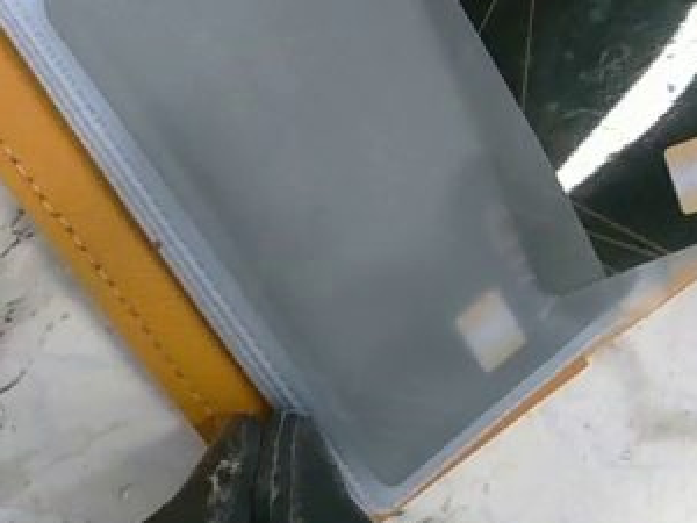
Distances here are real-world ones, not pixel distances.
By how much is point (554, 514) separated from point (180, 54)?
0.331 feet

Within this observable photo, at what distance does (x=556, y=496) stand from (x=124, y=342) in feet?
0.261

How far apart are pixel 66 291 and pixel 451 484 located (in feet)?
0.231

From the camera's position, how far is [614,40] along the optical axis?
140 millimetres

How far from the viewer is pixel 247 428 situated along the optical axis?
133 millimetres

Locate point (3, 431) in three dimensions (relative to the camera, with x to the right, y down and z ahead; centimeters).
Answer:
(-5.0, 2.4, 14.3)

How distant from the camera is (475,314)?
150mm

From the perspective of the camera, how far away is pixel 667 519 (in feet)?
0.597

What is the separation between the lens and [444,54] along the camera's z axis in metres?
0.141

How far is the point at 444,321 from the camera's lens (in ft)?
0.490

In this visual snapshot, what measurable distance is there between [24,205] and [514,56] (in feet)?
0.230

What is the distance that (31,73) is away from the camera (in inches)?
5.06

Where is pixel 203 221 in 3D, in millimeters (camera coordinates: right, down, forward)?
(-20, -5, 138)

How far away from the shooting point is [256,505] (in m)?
0.107

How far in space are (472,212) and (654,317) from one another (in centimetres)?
4.6

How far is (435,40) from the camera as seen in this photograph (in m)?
0.140

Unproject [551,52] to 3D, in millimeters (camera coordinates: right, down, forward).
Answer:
(28, -29, 141)

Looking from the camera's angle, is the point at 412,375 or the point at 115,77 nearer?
the point at 115,77
